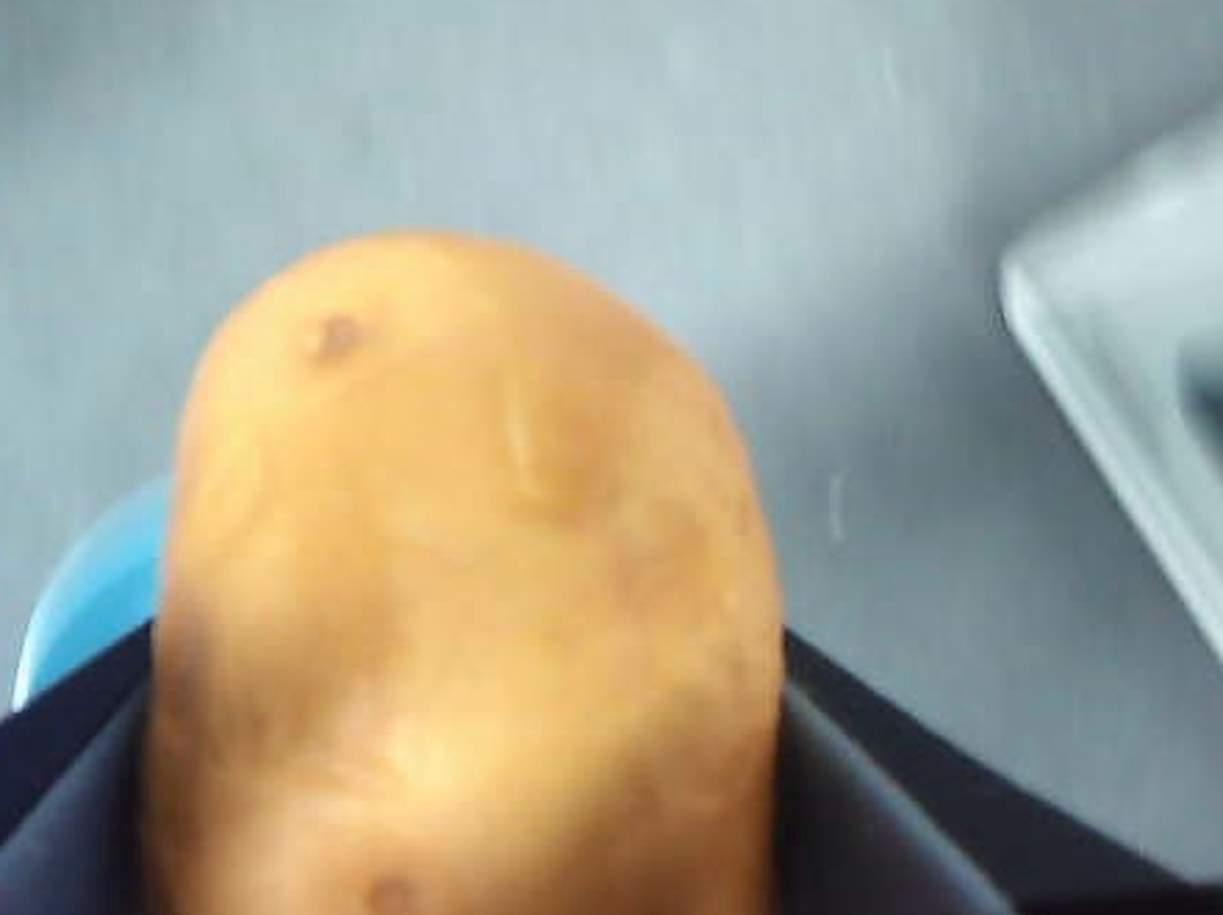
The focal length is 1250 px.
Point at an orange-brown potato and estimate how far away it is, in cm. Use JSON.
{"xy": [467, 650], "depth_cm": 8.7}
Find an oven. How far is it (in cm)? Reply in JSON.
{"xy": [1199, 431], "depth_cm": 34.9}
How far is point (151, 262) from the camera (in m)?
0.373
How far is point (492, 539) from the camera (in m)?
0.090
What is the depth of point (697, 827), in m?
0.092
